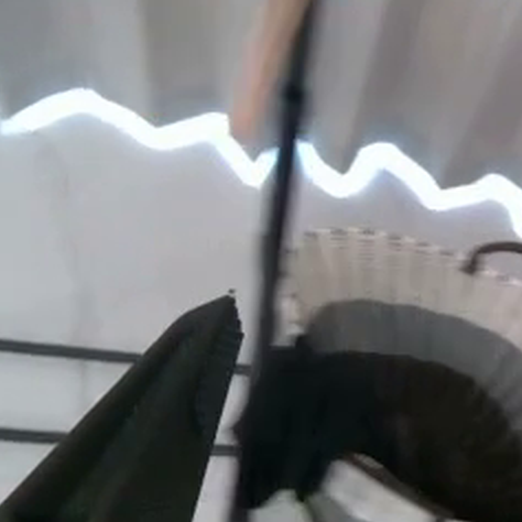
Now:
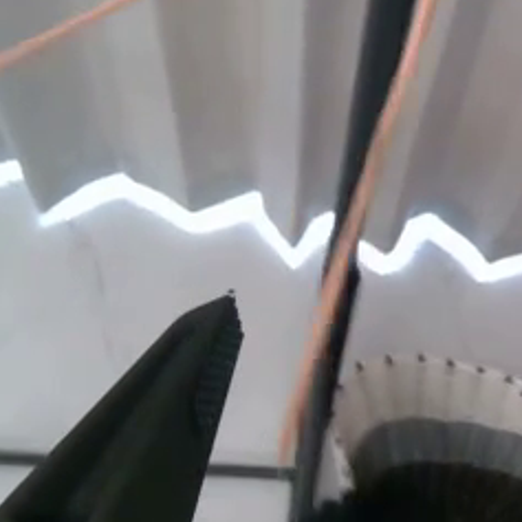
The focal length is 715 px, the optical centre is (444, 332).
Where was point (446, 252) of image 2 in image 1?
[399, 180]
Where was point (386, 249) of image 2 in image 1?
[341, 171]
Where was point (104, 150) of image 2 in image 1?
[70, 63]
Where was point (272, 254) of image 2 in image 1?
[231, 173]
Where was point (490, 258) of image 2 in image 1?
[441, 186]
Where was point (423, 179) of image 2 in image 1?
[378, 104]
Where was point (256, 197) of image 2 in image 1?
[218, 116]
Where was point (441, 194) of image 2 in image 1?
[395, 121]
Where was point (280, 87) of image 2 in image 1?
[244, 0]
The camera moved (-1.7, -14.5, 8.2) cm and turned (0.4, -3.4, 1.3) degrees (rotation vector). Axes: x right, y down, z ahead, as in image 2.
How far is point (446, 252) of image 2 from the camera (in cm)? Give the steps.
In image 1: (399, 180)
Lens distortion: small
Corrected for the turn = (399, 180) rotated by (-0.4, 3.4, -1.3) degrees = (438, 186)
Disparity in y = 186 - 252 = -66 px
Pixels from centre = 186 - 332 = -146 px
Depth = (focal length · move down - pixels from centre · move ahead) / disparity = (715 · (-14.5) - (-146) · 8.2) / (-66) = (-10367.5 - (-1197.2)) / (-66) = -9170.3 / (-66) = 138.9 cm
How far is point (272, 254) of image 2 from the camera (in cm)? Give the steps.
In image 1: (231, 173)
Lens distortion: small
Corrected for the turn = (231, 173) rotated by (-0.4, 3.4, -1.3) degrees = (273, 185)
Disparity in y = 185 - 254 = -69 px
Pixels from centre = 185 - 332 = -147 px
Depth = (focal length · move down - pixels from centre · move ahead) / disparity = (715 · (-14.5) - (-147) · 8.2) / (-69) = (-10367.5 - (-1205.4)) / (-69) = -9162.1 / (-69) = 132.8 cm
